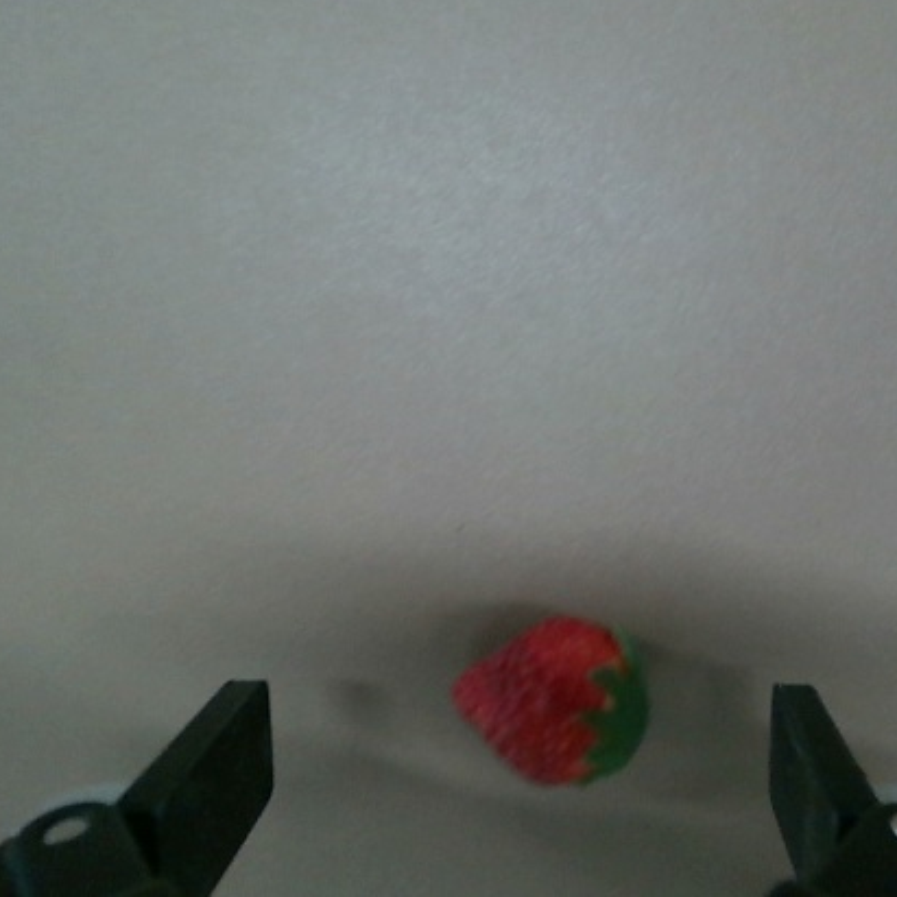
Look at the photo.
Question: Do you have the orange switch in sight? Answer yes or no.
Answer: no

